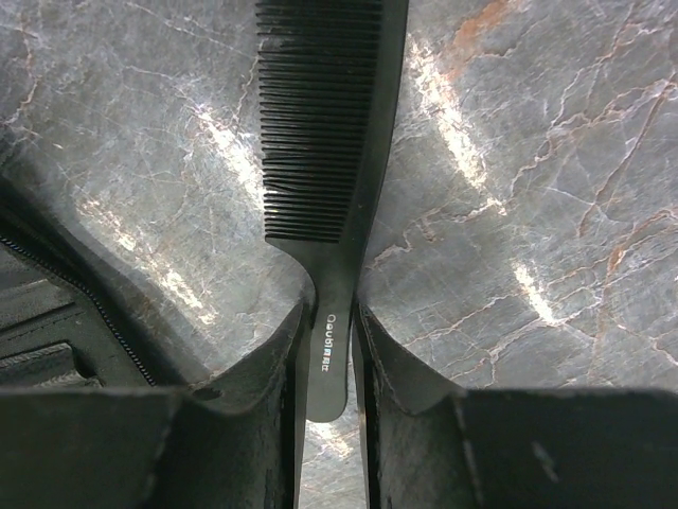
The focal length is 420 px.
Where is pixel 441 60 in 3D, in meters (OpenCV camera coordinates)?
(0.027, -0.050, 0.106)

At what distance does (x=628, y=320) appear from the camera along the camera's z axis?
151 millimetres

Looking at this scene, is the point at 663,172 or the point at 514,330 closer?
the point at 663,172

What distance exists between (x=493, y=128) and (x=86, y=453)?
0.380ft

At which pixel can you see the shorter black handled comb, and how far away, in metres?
(323, 159), 0.118 metres

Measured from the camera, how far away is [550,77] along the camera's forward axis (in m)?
0.107

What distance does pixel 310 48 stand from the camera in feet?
0.340

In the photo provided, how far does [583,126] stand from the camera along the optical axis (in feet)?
0.374

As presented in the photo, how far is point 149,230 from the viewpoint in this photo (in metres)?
0.134

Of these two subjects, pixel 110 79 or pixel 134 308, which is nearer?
pixel 110 79

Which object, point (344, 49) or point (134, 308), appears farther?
point (134, 308)

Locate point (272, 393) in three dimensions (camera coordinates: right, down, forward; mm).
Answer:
(-12, 26, 77)

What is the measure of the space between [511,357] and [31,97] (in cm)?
18.1

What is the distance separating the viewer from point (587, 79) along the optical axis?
107 millimetres

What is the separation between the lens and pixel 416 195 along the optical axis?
126 mm

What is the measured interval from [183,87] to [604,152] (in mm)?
119

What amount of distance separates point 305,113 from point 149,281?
0.082 meters

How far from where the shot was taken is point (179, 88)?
0.110 metres
